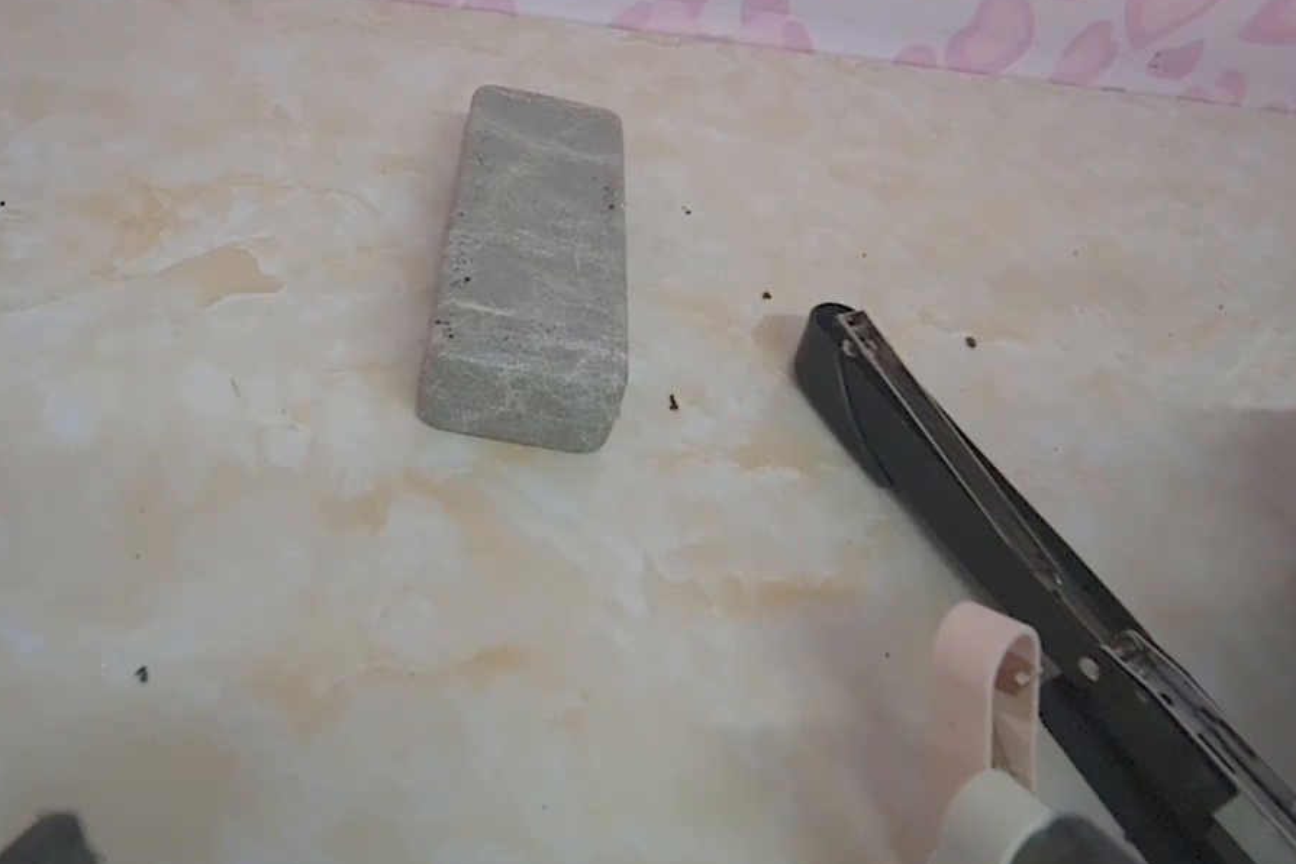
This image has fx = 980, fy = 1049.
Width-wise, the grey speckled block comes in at 6.4 cm.
